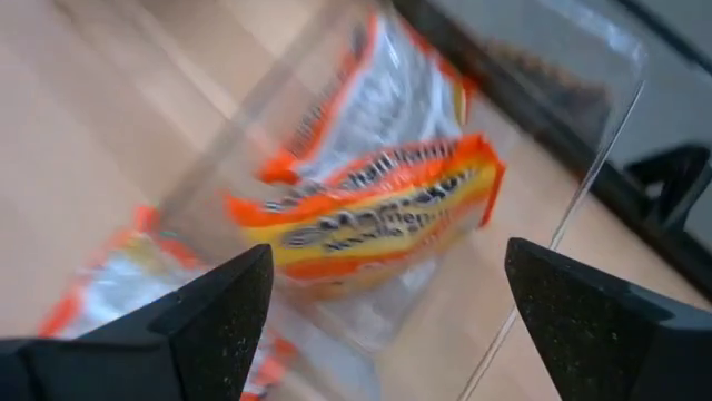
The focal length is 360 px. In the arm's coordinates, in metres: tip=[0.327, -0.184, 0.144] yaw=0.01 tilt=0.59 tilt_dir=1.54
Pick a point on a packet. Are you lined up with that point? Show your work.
Packet: at (396, 100)
Where the gripper would land: (364, 275)
Error right in the picture ≈ 0.016 m
Error up in the picture ≈ 0.102 m
Picture right, in the arm's axes = (cos(yaw), sin(yaw)) = (cos(0.01), sin(0.01)) = (1.000, 0.010)
Picture up, in the arm's axes = (-sin(yaw), cos(yaw)) = (-0.010, 1.000)
Move = error right * picture right + error up * picture up = 0.016 * (1.000, 0.010) + 0.102 * (-0.010, 1.000) = (0.015, 0.102) m
Target = tip + move = (0.327, -0.184) + (0.015, 0.102) = (0.342, -0.082) m
Length of the move = sqrt(0.015^2 + 0.102^2) = 0.103 m
Lined up (within 0.02 m)? 0.103 >= 0.02, so no
